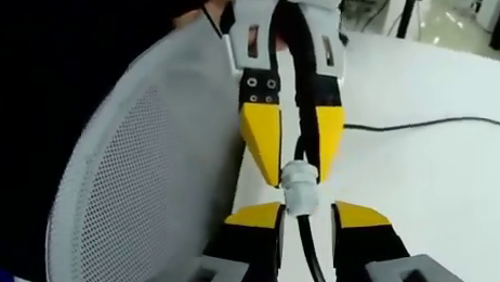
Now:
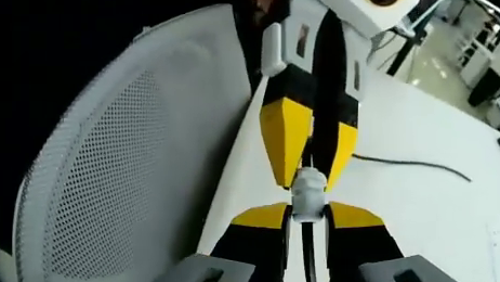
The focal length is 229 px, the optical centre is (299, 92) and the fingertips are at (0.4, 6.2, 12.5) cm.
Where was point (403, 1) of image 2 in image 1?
out of view
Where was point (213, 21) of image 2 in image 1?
[193, 36]
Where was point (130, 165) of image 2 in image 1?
[147, 182]
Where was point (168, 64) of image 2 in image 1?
[161, 86]
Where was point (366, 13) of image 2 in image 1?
out of view
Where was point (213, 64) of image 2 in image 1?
[206, 75]
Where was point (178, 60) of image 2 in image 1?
[169, 80]
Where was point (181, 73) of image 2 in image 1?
[176, 90]
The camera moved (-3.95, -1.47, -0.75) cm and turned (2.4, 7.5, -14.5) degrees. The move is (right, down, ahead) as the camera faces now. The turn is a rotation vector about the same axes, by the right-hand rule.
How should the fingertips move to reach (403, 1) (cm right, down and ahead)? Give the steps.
In image 1: out of view, so can't triangulate
Estimated depth: about 14.1 cm
Right of the camera: about 7.3 cm
Down from the camera: about -6.4 cm
From the fingertips = (right, down, depth) - fingertips = (7.3, -6.4, 14.1) - (0.4, 6.2, 12.5) = (6.9, -12.6, 1.6) cm
Between the fingers? no
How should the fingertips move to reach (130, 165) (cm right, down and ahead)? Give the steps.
In image 1: (147, 182)
Lens distortion: too large to triangulate
Estimated depth: about 17.6 cm
Right of the camera: about -17.1 cm
Down from the camera: about 7.3 cm
From the fingertips = (right, down, depth) - fingertips = (-17.1, 7.3, 17.6) - (0.4, 6.2, 12.5) = (-17.5, 1.1, 5.1) cm
Between the fingers? no
